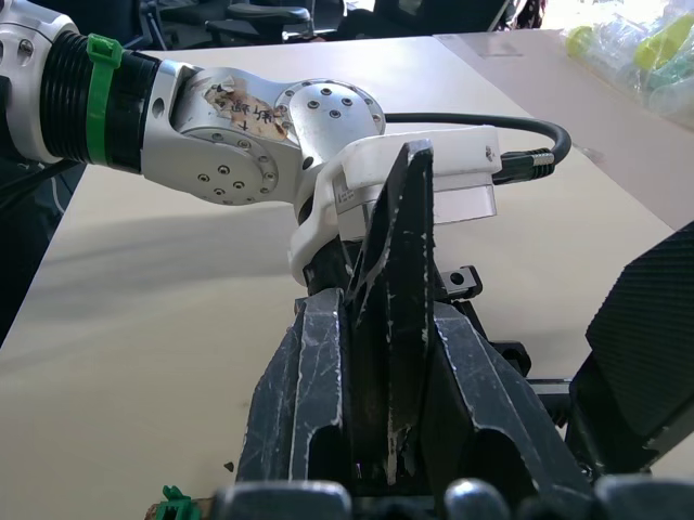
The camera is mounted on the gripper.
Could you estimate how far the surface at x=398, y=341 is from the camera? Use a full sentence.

The camera is separated from the surface at x=398, y=341 by 0.070 m.

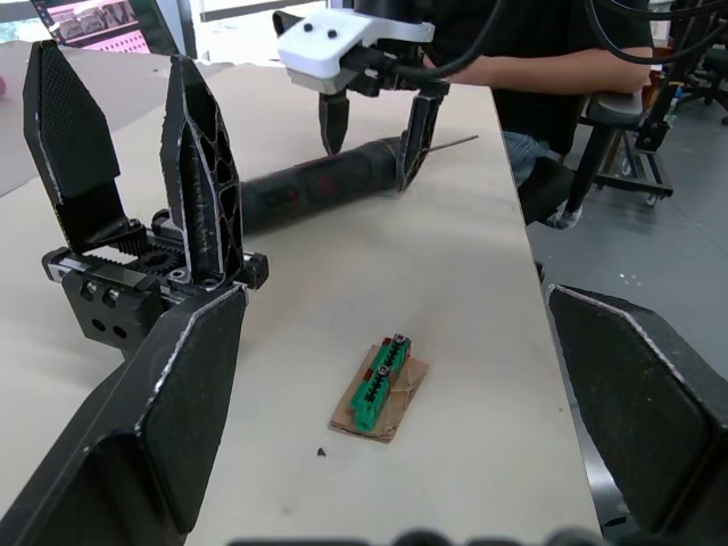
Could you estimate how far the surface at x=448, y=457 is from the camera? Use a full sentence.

The camera is separated from the surface at x=448, y=457 by 0.184 m.

